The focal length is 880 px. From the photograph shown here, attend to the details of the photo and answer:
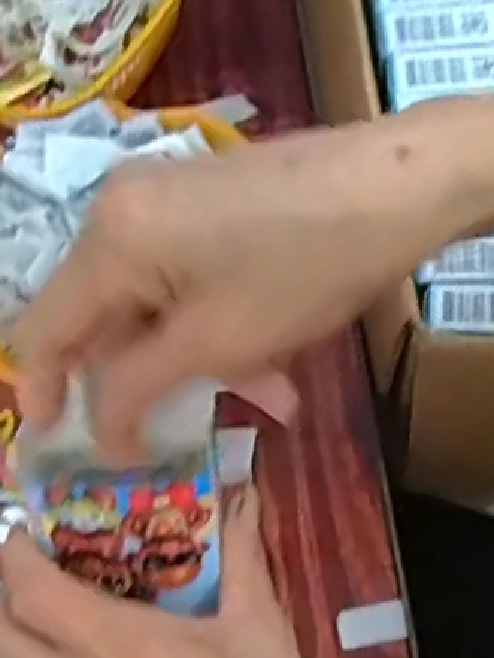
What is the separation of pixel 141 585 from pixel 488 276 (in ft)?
0.58

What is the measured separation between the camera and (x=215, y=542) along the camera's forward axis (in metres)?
0.31

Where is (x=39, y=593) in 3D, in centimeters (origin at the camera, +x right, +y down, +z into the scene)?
(-6.8, 8.7, 28.6)

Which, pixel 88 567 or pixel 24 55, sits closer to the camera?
pixel 88 567

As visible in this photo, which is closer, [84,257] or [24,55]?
[84,257]

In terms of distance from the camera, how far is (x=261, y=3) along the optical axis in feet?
1.82

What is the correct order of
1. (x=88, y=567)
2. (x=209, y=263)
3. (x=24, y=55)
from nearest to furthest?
(x=209, y=263), (x=88, y=567), (x=24, y=55)

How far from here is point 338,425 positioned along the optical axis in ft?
1.42

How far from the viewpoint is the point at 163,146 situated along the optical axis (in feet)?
1.45

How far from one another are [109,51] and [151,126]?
7.7 centimetres

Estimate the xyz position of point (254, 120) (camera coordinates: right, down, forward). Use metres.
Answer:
(0.005, -0.114, 0.511)

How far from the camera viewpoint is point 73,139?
44.3 centimetres

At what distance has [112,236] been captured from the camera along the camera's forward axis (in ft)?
0.79

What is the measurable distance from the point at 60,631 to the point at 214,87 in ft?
1.13

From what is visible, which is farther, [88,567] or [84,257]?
[88,567]

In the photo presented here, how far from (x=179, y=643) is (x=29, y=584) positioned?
54 mm

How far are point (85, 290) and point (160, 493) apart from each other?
0.265 ft

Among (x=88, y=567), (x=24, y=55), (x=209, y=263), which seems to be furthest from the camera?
(x=24, y=55)

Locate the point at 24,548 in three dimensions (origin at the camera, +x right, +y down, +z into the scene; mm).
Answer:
(-75, 75, 299)

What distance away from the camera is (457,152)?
9.31 inches

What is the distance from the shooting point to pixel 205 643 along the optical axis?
281 millimetres

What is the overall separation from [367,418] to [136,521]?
166 mm

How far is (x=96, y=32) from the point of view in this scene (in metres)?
0.51
